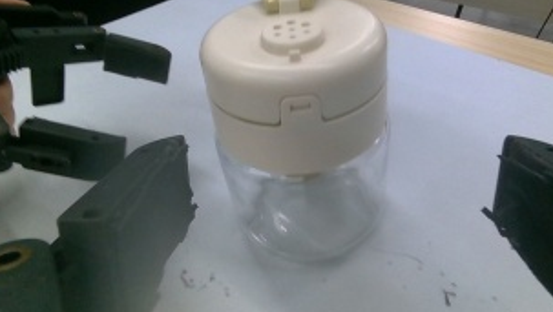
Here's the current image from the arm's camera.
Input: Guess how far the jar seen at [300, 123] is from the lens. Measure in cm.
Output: 14.5 cm
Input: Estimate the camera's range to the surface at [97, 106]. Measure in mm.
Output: 347 mm
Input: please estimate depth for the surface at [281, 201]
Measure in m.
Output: 0.181 m
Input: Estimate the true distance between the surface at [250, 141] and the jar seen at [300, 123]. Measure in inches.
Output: 0.9 in
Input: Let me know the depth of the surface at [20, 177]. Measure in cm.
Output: 29.0 cm
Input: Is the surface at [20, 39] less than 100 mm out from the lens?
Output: No
